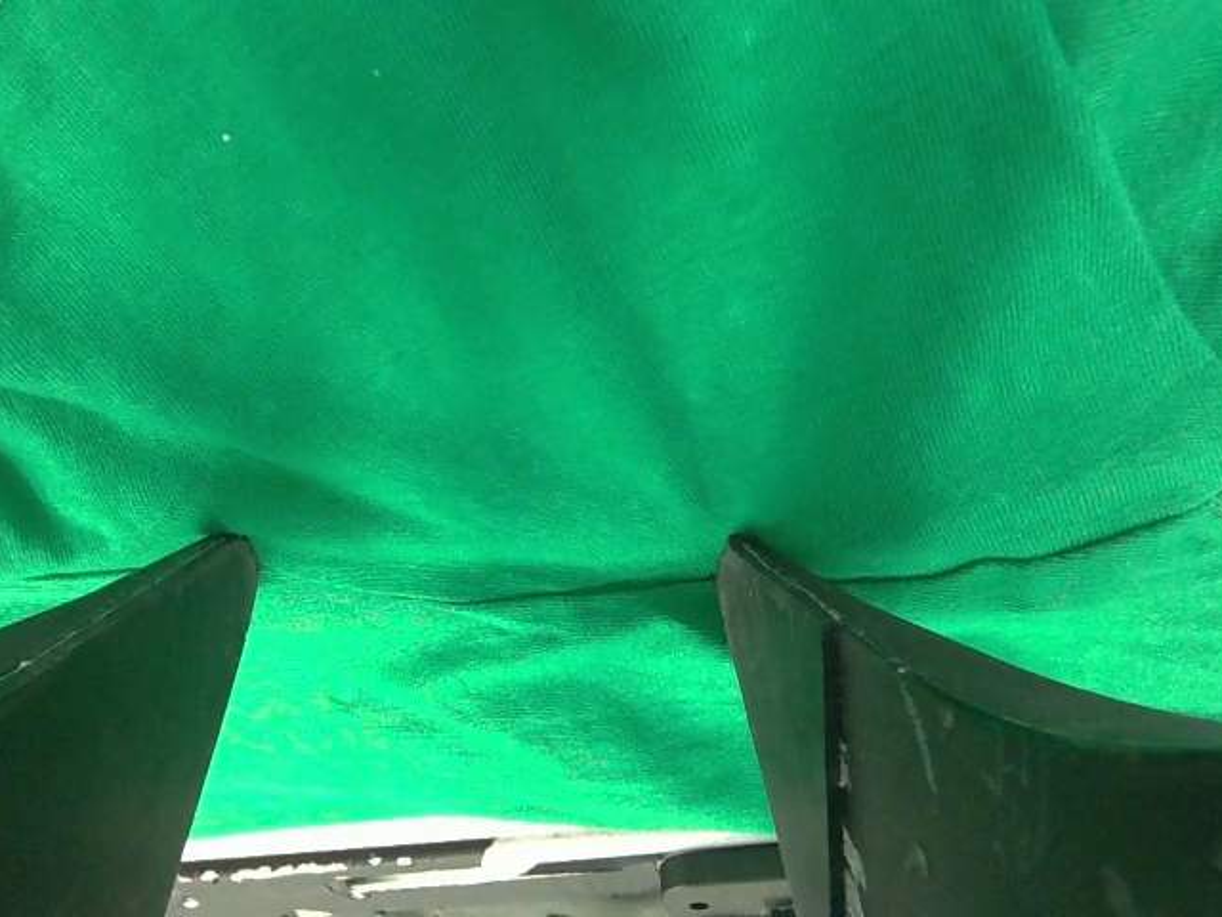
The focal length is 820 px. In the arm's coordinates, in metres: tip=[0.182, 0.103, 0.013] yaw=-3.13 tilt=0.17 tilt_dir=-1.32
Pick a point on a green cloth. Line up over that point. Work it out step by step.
Green cloth: at (487, 297)
Going straight down, the gripper lands at: (489, 552)
Gap right in the picture ≈ 0.002 m
Gap up in the picture ≈ 0.054 m
Picture right, in the arm's axes = (cos(yaw), sin(yaw)) = (cos(-3.13), sin(-3.13)) = (-1.000, -0.012)
Picture up, in the arm's axes = (-sin(yaw), cos(yaw)) = (0.012, -1.000)
Move = gap right × picture right + gap up × picture up = 0.002 × (-1.000, -0.012) + 0.054 × (0.012, -1.000) = (-0.001, -0.054) m
New position = tip + move = (0.182, 0.103) + (-0.001, -0.054) = (0.181, 0.049) m
Distance to move = √((-0.001)² + (-0.054)²) = 0.054 m
Lined up before moving (within 0.02 m)? 0.054 ≥ 0.02, so no
